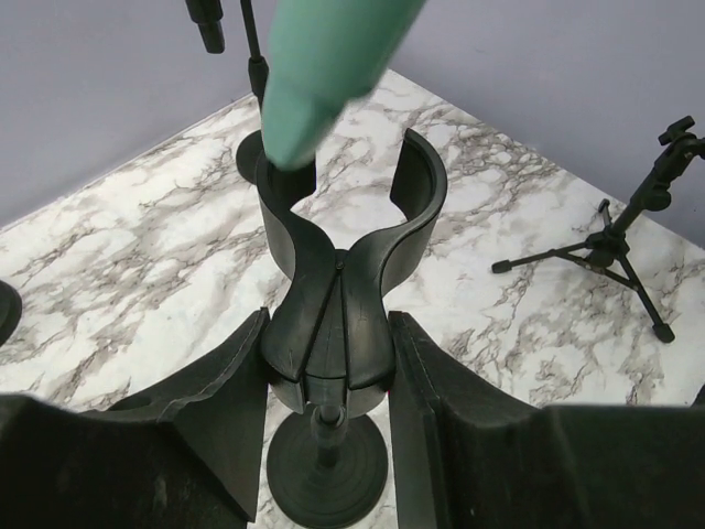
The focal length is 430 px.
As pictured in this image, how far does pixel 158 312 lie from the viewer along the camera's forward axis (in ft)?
1.57

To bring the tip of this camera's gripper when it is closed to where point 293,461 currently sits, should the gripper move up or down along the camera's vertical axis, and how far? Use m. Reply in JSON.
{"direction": "down", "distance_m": 0.153}

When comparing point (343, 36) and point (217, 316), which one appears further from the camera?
point (217, 316)

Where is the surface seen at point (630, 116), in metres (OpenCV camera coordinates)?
(0.352, -0.196, 0.545)

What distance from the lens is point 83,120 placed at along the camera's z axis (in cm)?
54.0

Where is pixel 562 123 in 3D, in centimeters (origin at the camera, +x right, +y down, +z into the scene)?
(29.7, -21.0, 61.5)

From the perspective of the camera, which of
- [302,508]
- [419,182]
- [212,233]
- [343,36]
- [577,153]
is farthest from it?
[577,153]

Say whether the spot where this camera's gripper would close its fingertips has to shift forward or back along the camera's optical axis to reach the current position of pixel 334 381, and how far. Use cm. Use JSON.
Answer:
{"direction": "back", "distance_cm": 4.0}

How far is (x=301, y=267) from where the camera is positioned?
125 millimetres

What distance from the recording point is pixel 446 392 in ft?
0.26

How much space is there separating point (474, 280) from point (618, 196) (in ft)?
0.94

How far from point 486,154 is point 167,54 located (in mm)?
458

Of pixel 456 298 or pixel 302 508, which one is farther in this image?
pixel 456 298

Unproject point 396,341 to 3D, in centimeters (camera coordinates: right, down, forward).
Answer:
(1.1, 1.9, 11.3)

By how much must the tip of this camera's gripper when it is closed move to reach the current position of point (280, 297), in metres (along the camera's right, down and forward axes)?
(-0.079, 0.012, 0.341)

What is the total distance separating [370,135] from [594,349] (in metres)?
0.41

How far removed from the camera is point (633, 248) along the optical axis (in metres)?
0.53

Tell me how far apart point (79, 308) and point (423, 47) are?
62.8cm

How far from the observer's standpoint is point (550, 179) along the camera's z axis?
59.7 centimetres

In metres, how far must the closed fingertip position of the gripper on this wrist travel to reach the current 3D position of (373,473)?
0.29

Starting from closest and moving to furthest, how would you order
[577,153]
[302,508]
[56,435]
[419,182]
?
[56,435]
[419,182]
[302,508]
[577,153]

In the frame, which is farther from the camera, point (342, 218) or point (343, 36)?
point (342, 218)

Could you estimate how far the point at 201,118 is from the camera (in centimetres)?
66.2

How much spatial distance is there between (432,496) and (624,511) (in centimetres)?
3.8

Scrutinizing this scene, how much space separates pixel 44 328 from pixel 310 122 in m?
0.49

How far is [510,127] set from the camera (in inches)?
26.68

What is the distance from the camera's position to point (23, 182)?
532 millimetres
